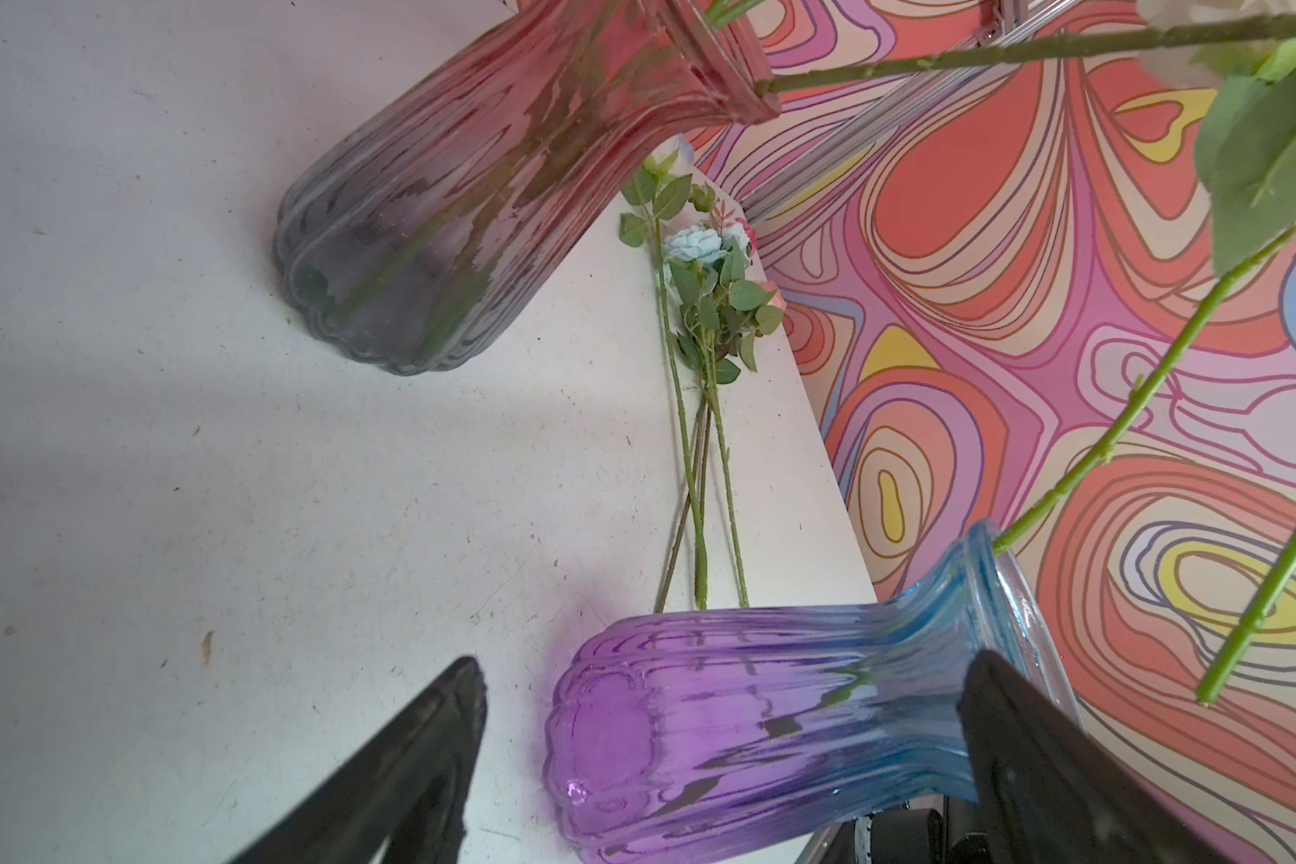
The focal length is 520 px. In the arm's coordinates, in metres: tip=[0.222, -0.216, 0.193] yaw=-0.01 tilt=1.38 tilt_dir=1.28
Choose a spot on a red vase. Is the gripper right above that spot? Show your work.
Red vase: at (432, 220)
Where the gripper would land: (257, 804)
Offset right in the picture ~ -0.063 m (measured parallel to the ground, though from here the point appears right of the landing spot)
Offset up in the picture ~ 0.161 m
Picture right, in the arm's axes = (cos(yaw), sin(yaw)) = (cos(-0.01), sin(-0.01)) = (1.000, -0.010)
Picture up, in the arm's axes = (-sin(yaw), cos(yaw)) = (0.010, 1.000)
Move = offset right * picture right + offset up * picture up = -0.063 * (1.000, -0.010) + 0.161 * (0.010, 1.000) = (-0.061, 0.162) m
Goal = tip + move = (0.222, -0.216) + (-0.061, 0.162) = (0.161, -0.054) m
Distance to move = sqrt((-0.061)**2 + 0.162**2) = 0.173 m
Lined up (within 0.02 m)? 0.173 >= 0.02, so no
